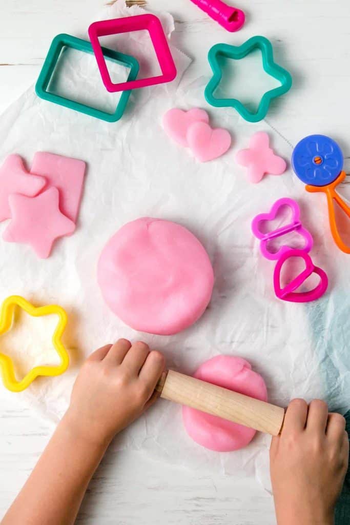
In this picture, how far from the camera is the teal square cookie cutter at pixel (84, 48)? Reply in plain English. Judging by eye, the teal square cookie cutter at pixel (84, 48) is 77.3 cm from the camera.
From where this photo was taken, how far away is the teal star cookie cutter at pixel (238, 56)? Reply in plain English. The distance between the lens and the teal star cookie cutter at pixel (238, 56) is 78.4 cm.
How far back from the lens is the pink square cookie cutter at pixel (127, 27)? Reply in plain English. Looking through the camera, the pink square cookie cutter at pixel (127, 27) is about 77.1 cm away.
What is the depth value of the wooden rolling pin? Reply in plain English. From the viewpoint of this photo, the wooden rolling pin is 70.6 cm away.
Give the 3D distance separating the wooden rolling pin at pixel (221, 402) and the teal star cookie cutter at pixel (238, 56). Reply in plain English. Between the wooden rolling pin at pixel (221, 402) and the teal star cookie cutter at pixel (238, 56), the distance is 31.5 cm.
